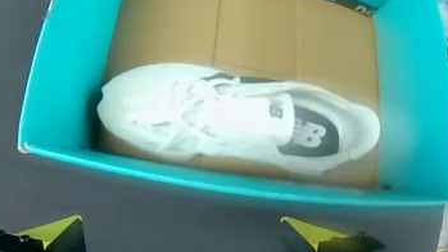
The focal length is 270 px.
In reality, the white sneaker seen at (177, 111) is 7.2 centimeters wide.
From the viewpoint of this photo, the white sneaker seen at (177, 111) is 24.1 centimeters away.
